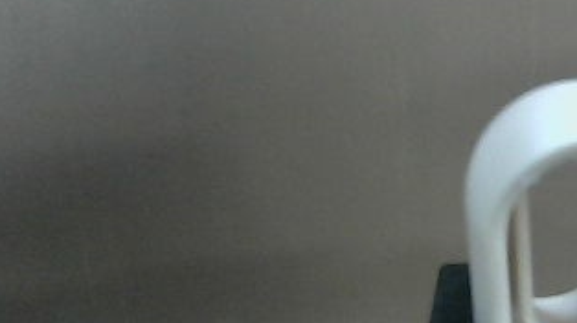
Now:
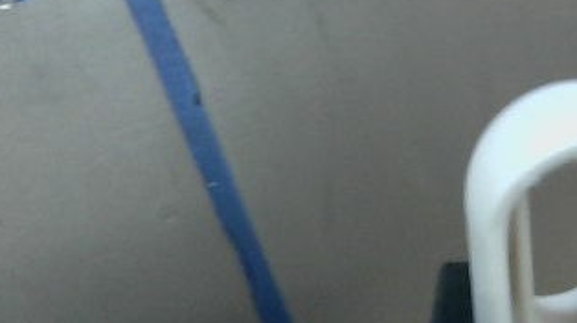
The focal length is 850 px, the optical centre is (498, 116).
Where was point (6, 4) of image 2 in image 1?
out of view
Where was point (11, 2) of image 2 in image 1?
out of view
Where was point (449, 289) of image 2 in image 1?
on the gripper
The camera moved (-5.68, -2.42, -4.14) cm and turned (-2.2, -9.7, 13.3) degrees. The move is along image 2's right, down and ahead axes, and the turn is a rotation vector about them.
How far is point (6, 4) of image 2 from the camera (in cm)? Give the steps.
Match in image 1: out of view, so can't triangulate
Estimated depth: about 26.2 cm
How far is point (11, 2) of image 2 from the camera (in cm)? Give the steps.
Match in image 1: out of view, so can't triangulate
Estimated depth: about 26.1 cm
